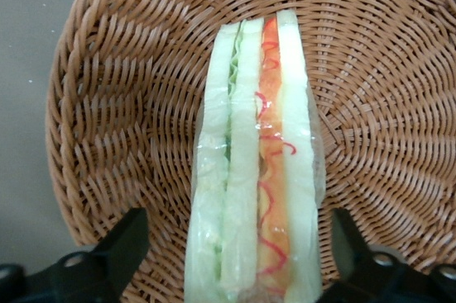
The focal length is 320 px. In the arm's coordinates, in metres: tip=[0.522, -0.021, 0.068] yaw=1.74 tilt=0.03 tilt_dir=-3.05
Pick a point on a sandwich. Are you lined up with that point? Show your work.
Sandwich: pixel (257, 183)
Going straight down, the gripper lands at: (242, 214)
Gap right in the picture ~ 0.009 m
Gap up in the picture ~ 0.030 m
Picture right, in the arm's axes = (cos(yaw), sin(yaw)) = (cos(1.74), sin(1.74)) = (-0.168, 0.986)
Picture up, in the arm's axes = (-sin(yaw), cos(yaw)) = (-0.986, -0.168)
Move = gap right * picture right + gap up * picture up = 0.009 * (-0.168, 0.986) + 0.030 * (-0.986, -0.168) = (-0.031, 0.004) m
New position = tip + move = (0.522, -0.021) + (-0.031, 0.004) = (0.491, -0.017) m
Length of the move = sqrt((-0.031)**2 + 0.004**2) = 0.031 m
Lined up (within 0.02 m)? 0.031 >= 0.02, so no
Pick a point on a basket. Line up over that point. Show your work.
Basket: pixel (414, 75)
Going straight down, the gripper lands at: (242, 214)
Gap right in the picture ~ 0.108 m
Gap up in the picture ~ 0.069 m
Picture right, in the arm's axes = (cos(yaw), sin(yaw)) = (cos(1.74), sin(1.74)) = (-0.168, 0.986)
Picture up, in the arm's axes = (-sin(yaw), cos(yaw)) = (-0.986, -0.168)
Move = gap right * picture right + gap up * picture up = 0.108 * (-0.168, 0.986) + 0.069 * (-0.986, -0.168) = (-0.086, 0.095) m
New position = tip + move = (0.522, -0.021) + (-0.086, 0.095) = (0.436, 0.074) m
Length of the move = sqrt((-0.086)**2 + 0.095**2) = 0.128 m
Lined up before moving (within 0.02 m)? 0.128 >= 0.02, so no
